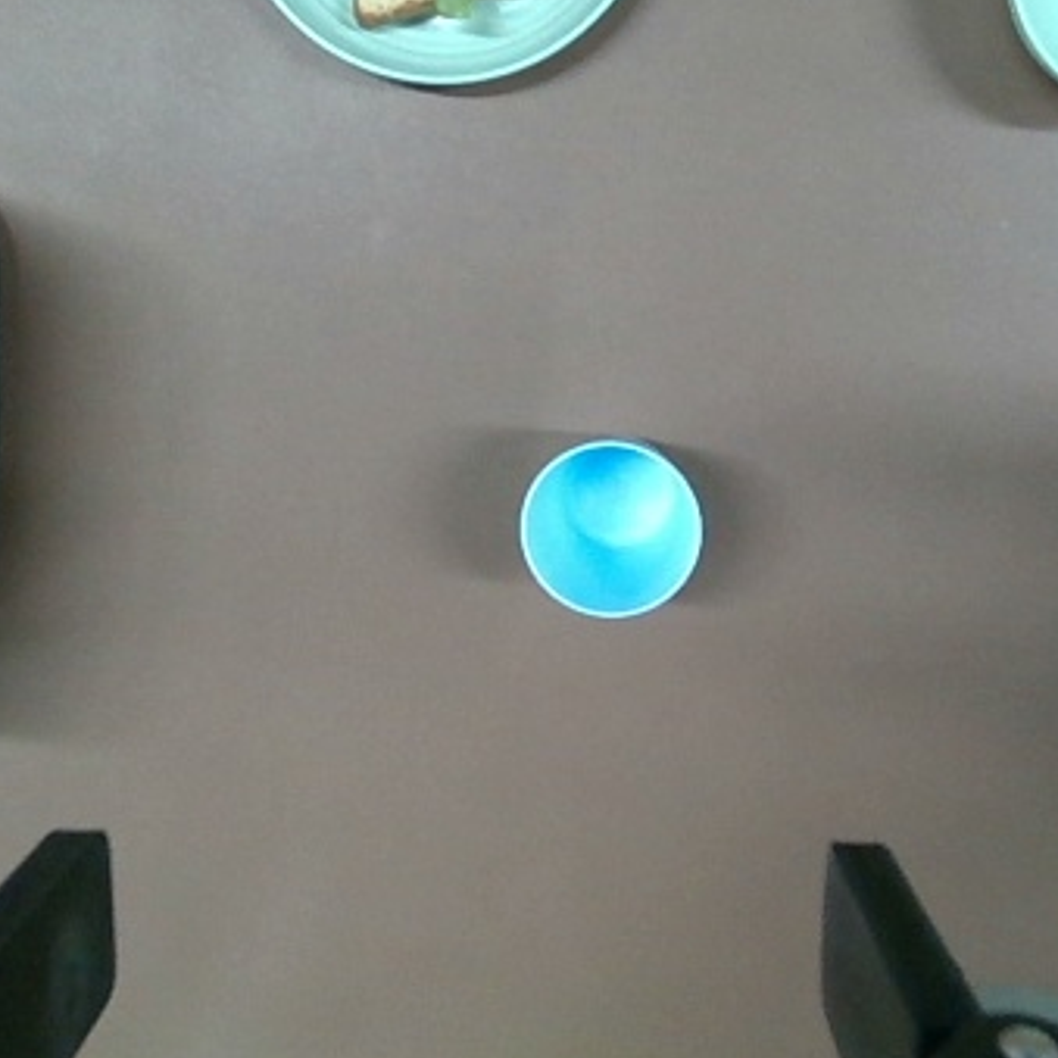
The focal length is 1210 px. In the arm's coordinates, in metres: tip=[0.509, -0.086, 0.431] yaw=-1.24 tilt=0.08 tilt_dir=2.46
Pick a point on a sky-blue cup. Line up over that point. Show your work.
Sky-blue cup: at (610, 513)
Spot straight below the gripper: (587, 461)
Error right in the picture ≈ 0.010 m
Error up in the picture ≈ -0.027 m
Picture right, in the arm's axes = (cos(yaw), sin(yaw)) = (cos(-1.24), sin(-1.24)) = (0.325, -0.946)
Picture up, in the arm's axes = (-sin(yaw), cos(yaw)) = (0.946, 0.325)
Move = error right · picture right + error up · picture up = 0.010 · (0.325, -0.946) + (-0.027) · (0.946, 0.325) = (-0.022, -0.018) m
Target = tip + move = (0.509, -0.086) + (-0.022, -0.018) = (0.487, -0.104) m
Distance to move = √((-0.022)² + (-0.018)²) = 0.028 m
Already lined up (within 0.02 m)? 0.028 ≥ 0.02, so no
